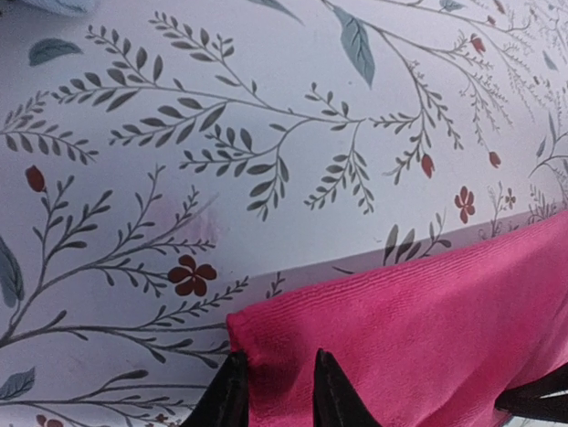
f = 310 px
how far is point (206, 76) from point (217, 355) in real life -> About 3.8 inches, straight-line.
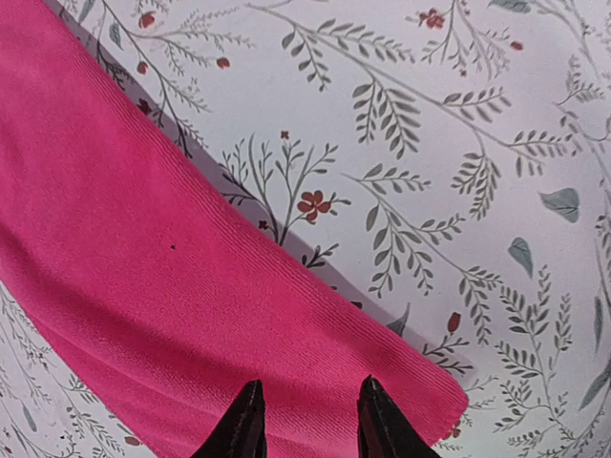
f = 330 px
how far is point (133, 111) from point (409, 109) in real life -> About 5.0 inches, straight-line.
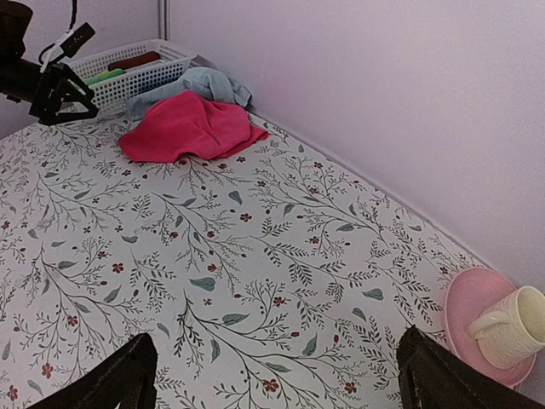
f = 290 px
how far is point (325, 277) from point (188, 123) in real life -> About 14.7 inches, straight-line.
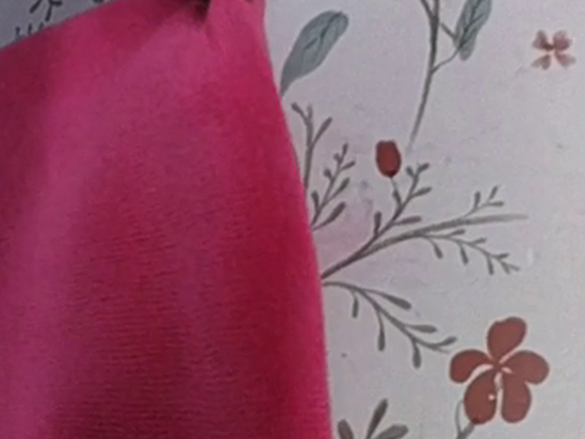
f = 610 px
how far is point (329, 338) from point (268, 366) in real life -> About 0.8 inches, straight-line.
